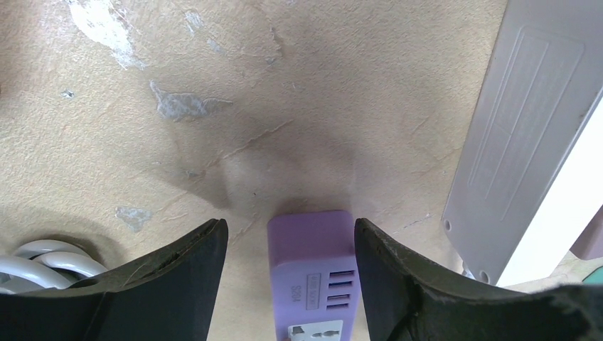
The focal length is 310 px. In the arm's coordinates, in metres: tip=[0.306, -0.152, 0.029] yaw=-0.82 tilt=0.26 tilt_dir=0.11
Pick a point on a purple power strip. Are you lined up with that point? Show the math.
Purple power strip: at (315, 280)
Where the gripper would land: (286, 202)
Gap right in the picture ~ 0.011 m
Gap up in the picture ~ -0.027 m
Picture right, in the arm's axes = (cos(yaw), sin(yaw)) = (cos(-0.82), sin(-0.82)) = (0.682, -0.731)
Picture up, in the arm's axes = (-sin(yaw), cos(yaw)) = (0.731, 0.682)
Move = gap right * picture right + gap up * picture up = 0.011 * (0.682, -0.731) + (-0.027) * (0.731, 0.682) = (-0.012, -0.026) m
Goal = tip + move = (0.306, -0.152) + (-0.012, -0.026) = (0.294, -0.178) m
Distance to move = sqrt((-0.012)**2 + (-0.026)**2) = 0.029 m
Lined up (within 0.02 m)? 0.029 >= 0.02, so no
